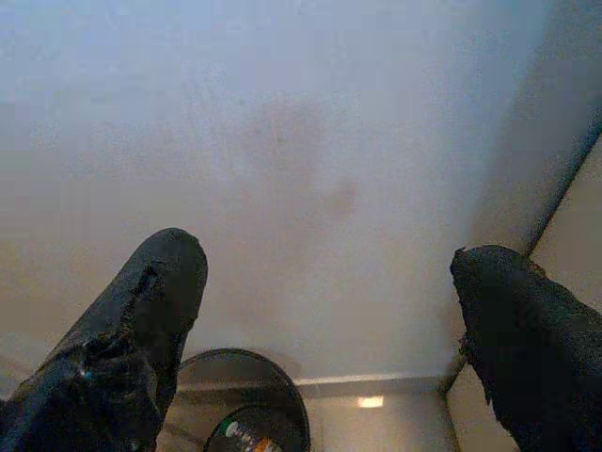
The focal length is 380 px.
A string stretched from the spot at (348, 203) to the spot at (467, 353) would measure 26.0 centimeters.
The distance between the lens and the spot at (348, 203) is 35.1 centimeters.
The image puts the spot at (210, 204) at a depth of 34.8 centimeters.
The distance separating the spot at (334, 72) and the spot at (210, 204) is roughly 16.5 centimeters.
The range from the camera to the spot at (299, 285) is 45.1 centimeters.
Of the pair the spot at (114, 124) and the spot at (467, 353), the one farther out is the spot at (114, 124).
